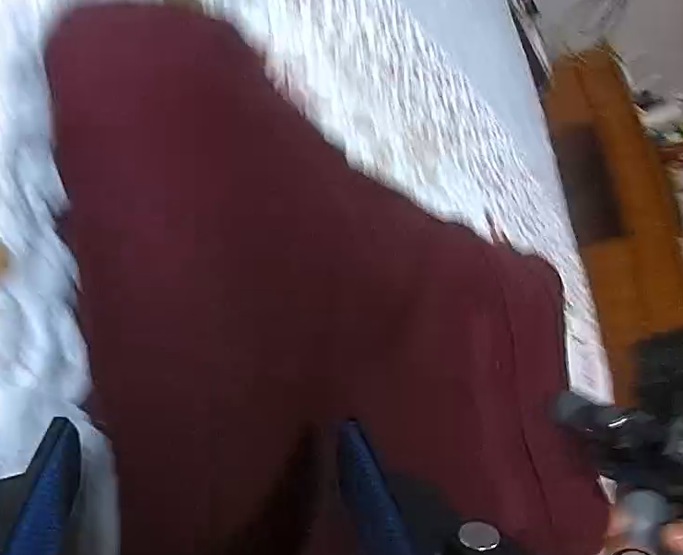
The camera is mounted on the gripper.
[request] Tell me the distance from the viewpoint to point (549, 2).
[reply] 191.9 centimetres
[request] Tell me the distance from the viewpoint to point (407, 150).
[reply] 28.8 centimetres
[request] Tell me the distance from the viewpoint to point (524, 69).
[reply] 79.5 centimetres
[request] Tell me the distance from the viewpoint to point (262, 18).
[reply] 19.7 centimetres
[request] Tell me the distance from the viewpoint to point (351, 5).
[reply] 28.4 centimetres
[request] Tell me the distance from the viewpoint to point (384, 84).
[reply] 28.6 centimetres
